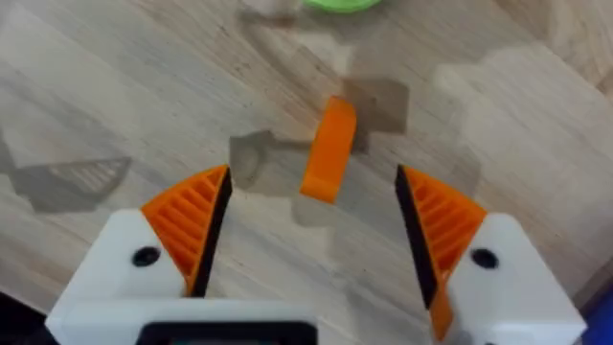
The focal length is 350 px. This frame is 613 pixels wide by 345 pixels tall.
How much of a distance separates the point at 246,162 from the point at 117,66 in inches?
4.65

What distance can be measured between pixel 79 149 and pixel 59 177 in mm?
34

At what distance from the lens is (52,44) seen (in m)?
0.258

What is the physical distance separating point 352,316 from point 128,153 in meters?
0.240

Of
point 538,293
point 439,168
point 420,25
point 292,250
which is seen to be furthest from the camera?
point 292,250

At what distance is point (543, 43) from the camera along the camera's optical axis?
0.773 ft

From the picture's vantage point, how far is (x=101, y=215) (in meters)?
0.302

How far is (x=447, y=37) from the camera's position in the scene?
23.8cm

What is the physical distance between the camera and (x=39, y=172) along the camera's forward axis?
0.961ft

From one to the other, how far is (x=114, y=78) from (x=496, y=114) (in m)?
0.283

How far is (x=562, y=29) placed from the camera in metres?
0.232

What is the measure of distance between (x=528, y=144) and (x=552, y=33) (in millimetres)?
77

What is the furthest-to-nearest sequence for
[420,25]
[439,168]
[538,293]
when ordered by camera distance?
1. [439,168]
2. [420,25]
3. [538,293]

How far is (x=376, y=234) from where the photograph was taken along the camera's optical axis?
0.291 meters

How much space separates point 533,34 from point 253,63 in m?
0.192

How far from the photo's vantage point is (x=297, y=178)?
0.279 m

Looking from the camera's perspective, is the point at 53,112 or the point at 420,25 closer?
the point at 420,25

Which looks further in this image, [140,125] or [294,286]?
[294,286]

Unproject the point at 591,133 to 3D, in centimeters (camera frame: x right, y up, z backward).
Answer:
(20.3, 2.5, -25.3)

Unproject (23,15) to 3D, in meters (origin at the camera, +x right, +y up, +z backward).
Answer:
(-0.207, 0.110, -0.253)

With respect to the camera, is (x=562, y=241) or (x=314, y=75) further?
(x=562, y=241)

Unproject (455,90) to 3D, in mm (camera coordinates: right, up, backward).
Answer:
(103, 55, -249)

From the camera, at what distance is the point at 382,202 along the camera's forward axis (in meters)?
0.281
